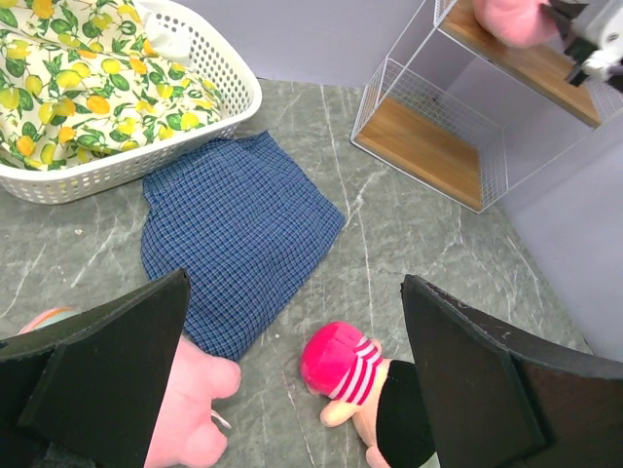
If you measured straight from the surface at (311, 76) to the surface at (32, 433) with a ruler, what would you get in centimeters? approximately 76.0 centimetres
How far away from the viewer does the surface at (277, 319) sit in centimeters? approximately 47.3 centimetres
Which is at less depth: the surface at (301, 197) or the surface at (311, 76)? the surface at (301, 197)
